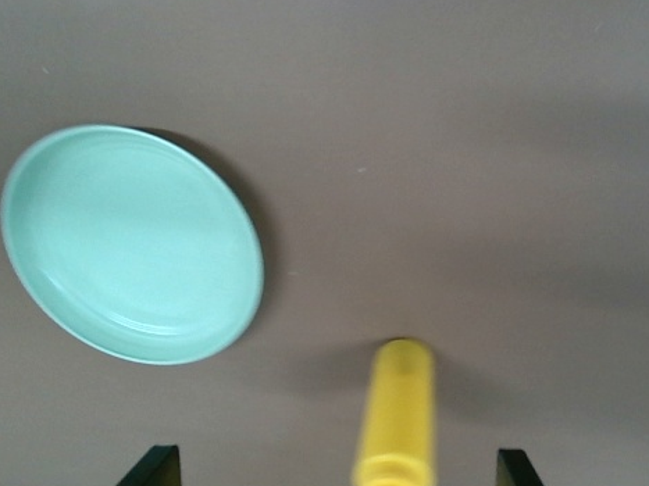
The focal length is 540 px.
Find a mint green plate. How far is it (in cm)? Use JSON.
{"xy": [134, 247], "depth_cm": 42.5}
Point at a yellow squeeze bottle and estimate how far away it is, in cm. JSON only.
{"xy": [393, 474], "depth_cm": 32.3}
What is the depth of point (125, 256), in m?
0.43
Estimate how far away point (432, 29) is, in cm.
34.4
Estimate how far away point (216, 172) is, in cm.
39.7
